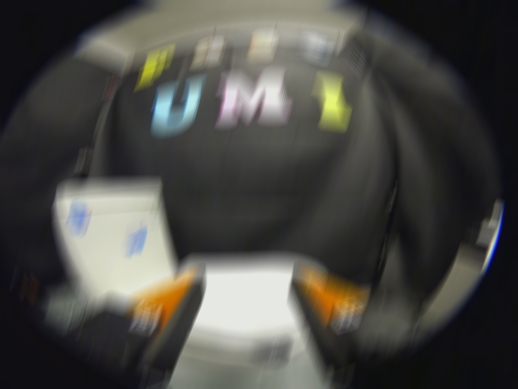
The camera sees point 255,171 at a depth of 81.6 cm.
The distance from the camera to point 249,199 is 82.9 cm.
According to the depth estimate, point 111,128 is 78.5 cm from the camera.
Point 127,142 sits 81.7 cm from the camera.
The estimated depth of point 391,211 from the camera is 80.6 cm.
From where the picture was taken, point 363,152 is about 78.8 cm away.
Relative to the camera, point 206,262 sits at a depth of 86.4 cm.
